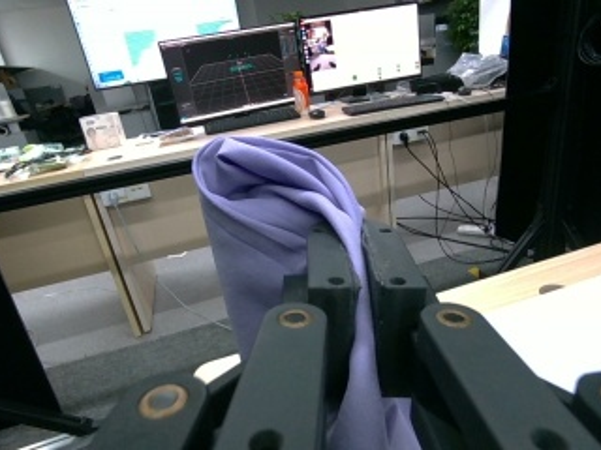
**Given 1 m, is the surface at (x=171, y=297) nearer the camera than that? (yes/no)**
no

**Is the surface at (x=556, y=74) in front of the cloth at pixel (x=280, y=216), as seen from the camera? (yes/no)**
no

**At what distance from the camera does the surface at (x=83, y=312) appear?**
2.062 m

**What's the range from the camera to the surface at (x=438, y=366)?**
0.063 m

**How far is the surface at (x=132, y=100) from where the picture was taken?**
4.480 m

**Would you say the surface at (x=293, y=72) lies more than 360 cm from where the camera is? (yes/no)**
no

